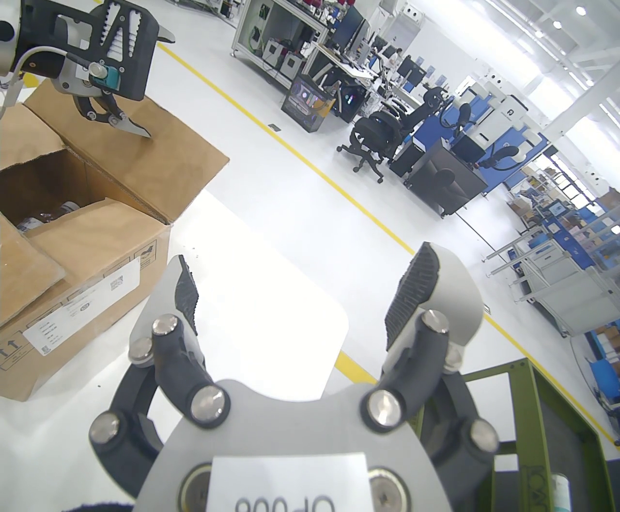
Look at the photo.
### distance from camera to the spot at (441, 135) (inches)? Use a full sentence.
The range from the camera to the spot at (441, 135) is 131.3 in.

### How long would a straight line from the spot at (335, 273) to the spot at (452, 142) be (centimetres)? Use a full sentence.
Going straight from the spot at (335, 273) to the spot at (452, 142) covers 282.6 cm.

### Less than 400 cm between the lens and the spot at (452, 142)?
Yep.

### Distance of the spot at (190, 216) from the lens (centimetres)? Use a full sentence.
From the viewpoint of this photo, the spot at (190, 216) is 52.8 cm away.

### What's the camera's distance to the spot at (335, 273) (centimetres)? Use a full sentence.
The distance between the lens and the spot at (335, 273) is 155.9 cm.

